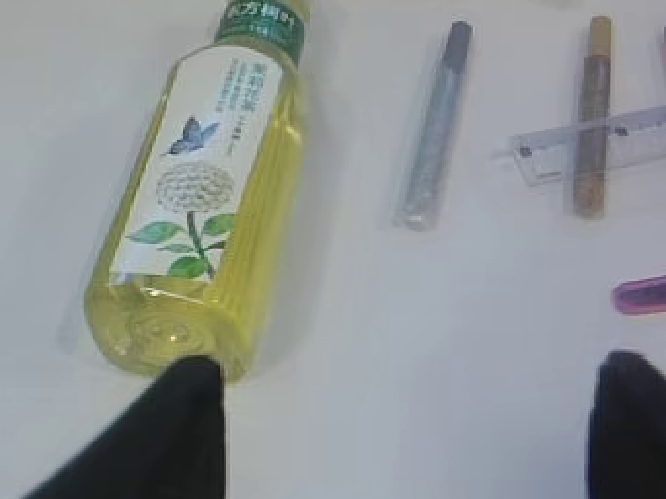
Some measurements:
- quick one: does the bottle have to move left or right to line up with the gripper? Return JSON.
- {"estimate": "right"}
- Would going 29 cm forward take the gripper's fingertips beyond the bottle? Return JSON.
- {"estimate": true}
